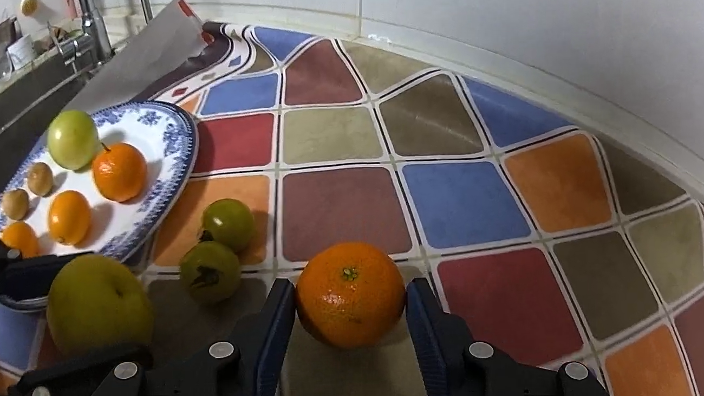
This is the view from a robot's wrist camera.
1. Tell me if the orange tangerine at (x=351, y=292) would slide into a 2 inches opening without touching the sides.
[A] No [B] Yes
B
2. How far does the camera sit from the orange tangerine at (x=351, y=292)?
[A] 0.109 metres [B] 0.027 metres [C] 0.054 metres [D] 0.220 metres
A
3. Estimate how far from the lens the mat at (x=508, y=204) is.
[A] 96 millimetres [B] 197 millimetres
B
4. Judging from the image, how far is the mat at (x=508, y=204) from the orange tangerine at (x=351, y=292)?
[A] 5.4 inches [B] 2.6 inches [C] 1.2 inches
A
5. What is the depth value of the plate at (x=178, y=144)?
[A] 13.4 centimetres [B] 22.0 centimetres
B
